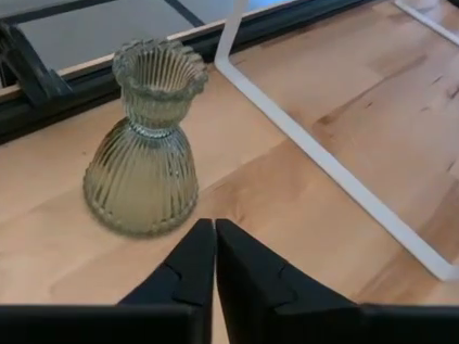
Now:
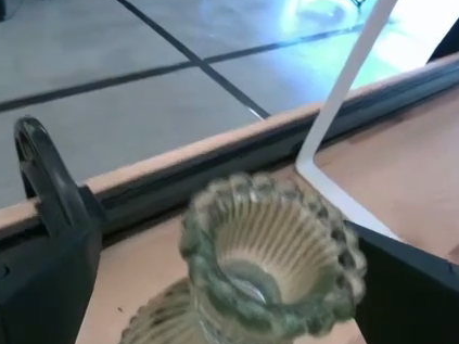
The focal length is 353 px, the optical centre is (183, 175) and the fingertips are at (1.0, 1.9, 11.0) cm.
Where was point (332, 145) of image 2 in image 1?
[246, 49]
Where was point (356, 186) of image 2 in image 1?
[262, 79]
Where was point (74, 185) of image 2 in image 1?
[44, 66]
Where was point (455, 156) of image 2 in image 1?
[340, 58]
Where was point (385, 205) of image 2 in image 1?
[279, 91]
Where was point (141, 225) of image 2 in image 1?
[95, 100]
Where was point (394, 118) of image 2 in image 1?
[300, 29]
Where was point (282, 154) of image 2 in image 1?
[204, 53]
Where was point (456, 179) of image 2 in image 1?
[336, 74]
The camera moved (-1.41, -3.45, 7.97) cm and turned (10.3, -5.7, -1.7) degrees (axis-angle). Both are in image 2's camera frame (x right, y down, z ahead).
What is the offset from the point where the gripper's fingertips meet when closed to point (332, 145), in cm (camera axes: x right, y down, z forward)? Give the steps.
Same point in image 1: (246, 49)
Lens distortion: small
Corrected for the turn = (246, 49) rotated by (-10.3, 5.7, 1.7) degrees = (282, 117)
Shift in x = 282 - 332 = -50 px
Pixels from centre = 282 - 183 = 99 px
Depth = (focal length * move right - pixels from centre * move ahead) / shift = (353 * (-1.41) - 99 * 7.97) / (-50) = (-497.73 - 789.03) / (-50) = -1286.76 / (-50) = 25.7 cm
Right of the camera = (x - centre x) * depth / focal length = (332 - 183) * 25.7 / 353 = 10.8 cm
Down from the camera = (y - centre y) * depth / focal length = (145 - 175) * 25.7 / 353 = -2.2 cm
Offset = (right, down, depth) - fingertips = (10.8, -2.2, 25.7) - (1.0, 1.9, 11.0) = (9.8, -4.1, 14.7) cm
Between the fingers? no
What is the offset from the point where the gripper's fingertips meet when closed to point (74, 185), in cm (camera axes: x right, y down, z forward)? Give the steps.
Same point in image 1: (44, 66)
Lens distortion: small
Corrected for the turn = (44, 66) rotated by (-10.3, 5.7, 1.7) degrees = (90, 132)
Shift in y = 132 - 185 = -53 px
Pixels from centre = 132 - 175 = -43 px
Depth = (focal length * move down - pixels from centre * move ahead) / shift = (353 * (-3.45) - (-43) * 7.97) / (-53) = (-1217.85 - (-342.71)) / (-53) = -875.14 / (-53) = 16.5 cm
Right of the camera = (x - centre x) * depth / focal length = (74 - 183) * 16.5 / 353 = -5.1 cm
Down from the camera = (y - centre y) * depth / focal length = (185 - 175) * 16.5 / 353 = 0.5 cm
Offset = (right, down, depth) - fingertips = (-5.1, 0.5, 16.5) - (1.0, 1.9, 11.0) = (-6.1, -1.4, 5.5) cm
Between the fingers? no
